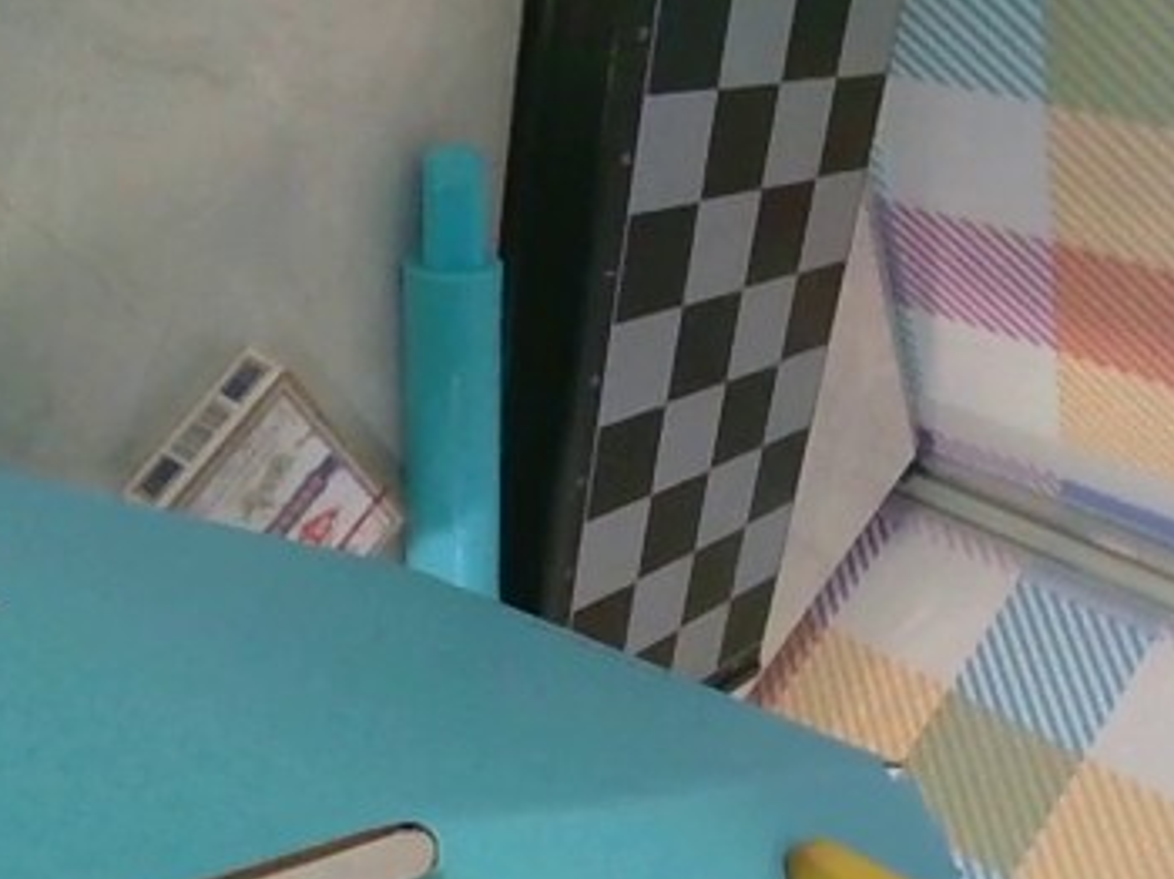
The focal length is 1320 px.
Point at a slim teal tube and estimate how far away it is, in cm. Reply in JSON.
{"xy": [454, 280], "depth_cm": 41.7}
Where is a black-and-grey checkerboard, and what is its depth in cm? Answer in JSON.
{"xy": [766, 52], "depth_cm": 46.8}
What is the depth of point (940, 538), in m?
0.883
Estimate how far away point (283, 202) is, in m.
0.388
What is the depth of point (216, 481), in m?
0.386
